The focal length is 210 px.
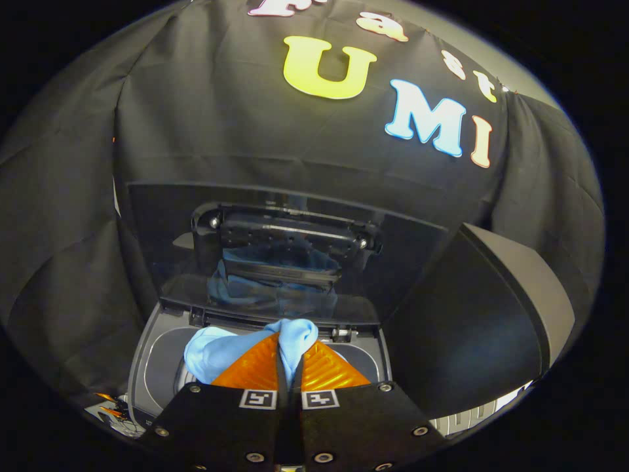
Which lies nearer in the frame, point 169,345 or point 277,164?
point 169,345

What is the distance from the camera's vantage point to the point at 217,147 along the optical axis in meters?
0.55

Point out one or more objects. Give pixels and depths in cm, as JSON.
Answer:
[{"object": "dark glossy lid", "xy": [263, 262], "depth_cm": 24.8}, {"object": "grey top-loading washing machine", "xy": [152, 354], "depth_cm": 19.5}]

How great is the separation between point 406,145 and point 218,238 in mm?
743

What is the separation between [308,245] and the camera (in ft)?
0.77

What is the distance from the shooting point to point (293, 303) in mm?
299

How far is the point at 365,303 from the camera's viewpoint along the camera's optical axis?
308 millimetres

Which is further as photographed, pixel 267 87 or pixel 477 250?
pixel 267 87

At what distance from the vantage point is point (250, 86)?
0.47 m

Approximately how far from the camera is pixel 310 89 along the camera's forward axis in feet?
1.74

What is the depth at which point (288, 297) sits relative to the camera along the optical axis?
0.29 m

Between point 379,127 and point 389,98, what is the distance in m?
0.15

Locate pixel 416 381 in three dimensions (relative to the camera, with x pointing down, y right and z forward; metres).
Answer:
(0.268, 0.177, 0.241)

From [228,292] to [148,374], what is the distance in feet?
0.66

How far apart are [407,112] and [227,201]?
0.77 m

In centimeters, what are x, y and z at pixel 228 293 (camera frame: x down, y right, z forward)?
(9.4, -12.2, 27.8)

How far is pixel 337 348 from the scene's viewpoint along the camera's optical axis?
0.30 metres
